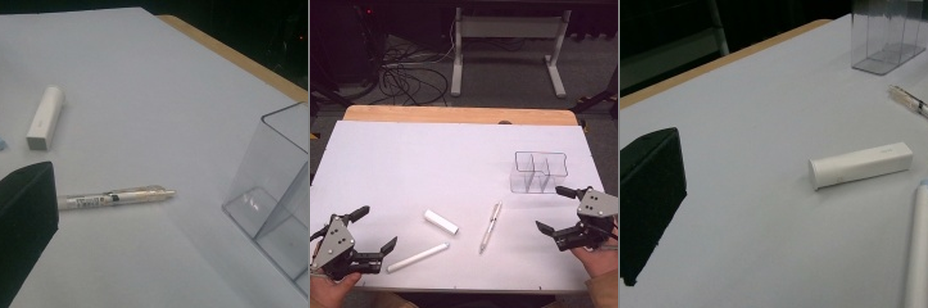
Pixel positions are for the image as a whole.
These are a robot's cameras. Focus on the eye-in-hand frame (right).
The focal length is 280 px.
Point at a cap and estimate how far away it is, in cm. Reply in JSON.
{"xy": [861, 166], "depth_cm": 23.9}
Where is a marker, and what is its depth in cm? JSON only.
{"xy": [918, 250], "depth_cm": 18.2}
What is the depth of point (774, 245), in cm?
21.0
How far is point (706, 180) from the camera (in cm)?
27.8
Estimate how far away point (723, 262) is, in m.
0.204
